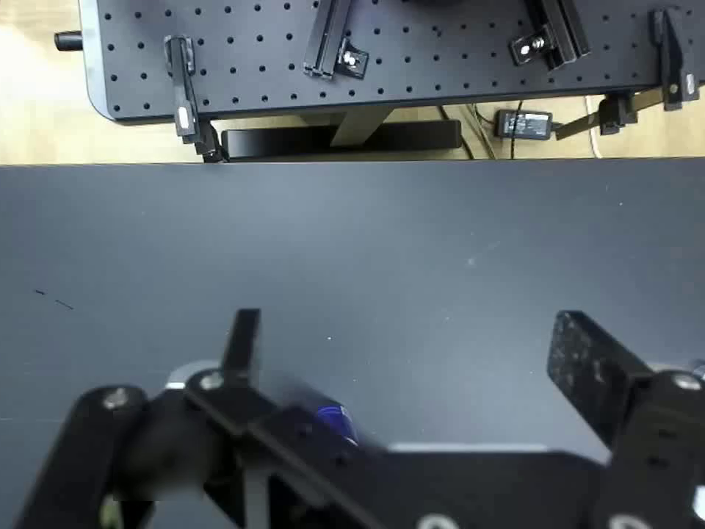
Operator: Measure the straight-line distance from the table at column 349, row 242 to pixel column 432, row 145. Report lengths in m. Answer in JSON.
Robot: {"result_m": 0.763}
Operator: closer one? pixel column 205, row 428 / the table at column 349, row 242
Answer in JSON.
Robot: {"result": "pixel column 205, row 428"}
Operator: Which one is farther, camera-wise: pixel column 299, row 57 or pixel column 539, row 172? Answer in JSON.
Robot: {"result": "pixel column 539, row 172"}
